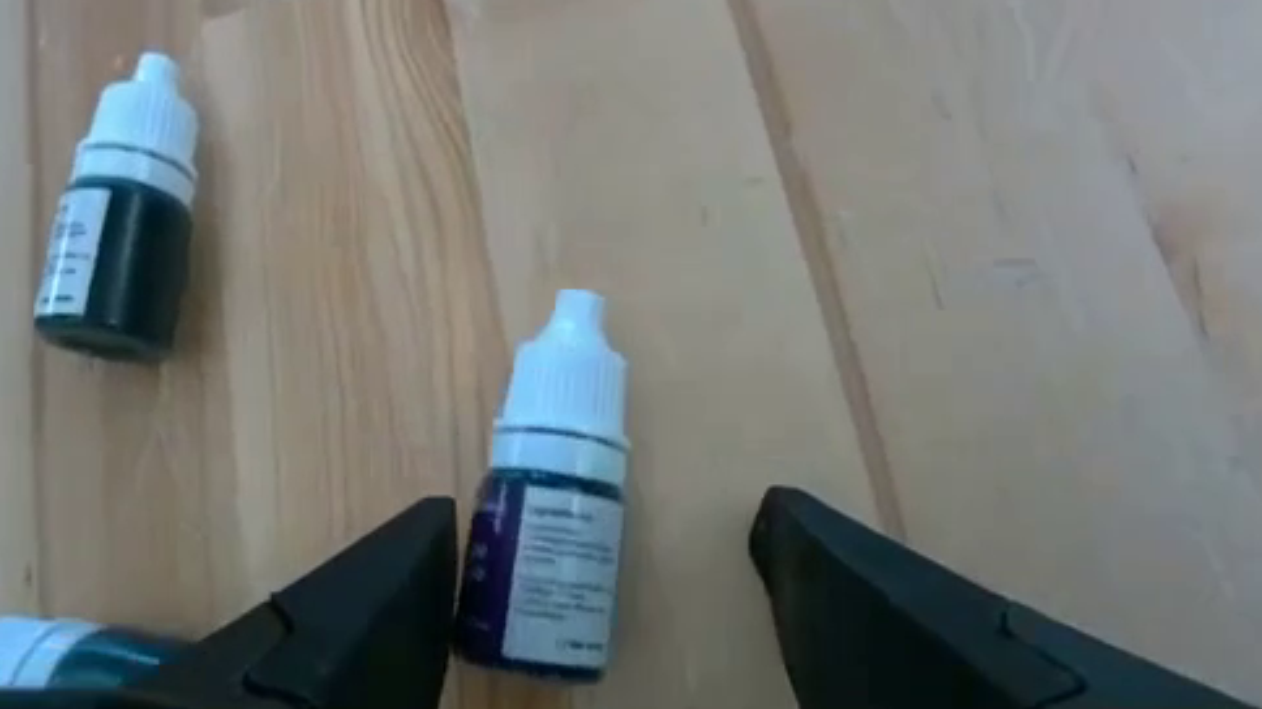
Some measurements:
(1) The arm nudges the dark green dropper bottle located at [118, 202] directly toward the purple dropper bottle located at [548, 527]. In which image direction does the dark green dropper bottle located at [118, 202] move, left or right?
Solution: Right.
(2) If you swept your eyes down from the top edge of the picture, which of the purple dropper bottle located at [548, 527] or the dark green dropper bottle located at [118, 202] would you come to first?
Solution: The dark green dropper bottle.
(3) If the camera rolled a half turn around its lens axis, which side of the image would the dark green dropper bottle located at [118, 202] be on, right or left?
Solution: Right.
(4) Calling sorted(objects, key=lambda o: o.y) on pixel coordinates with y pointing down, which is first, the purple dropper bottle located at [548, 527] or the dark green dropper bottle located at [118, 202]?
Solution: The dark green dropper bottle.
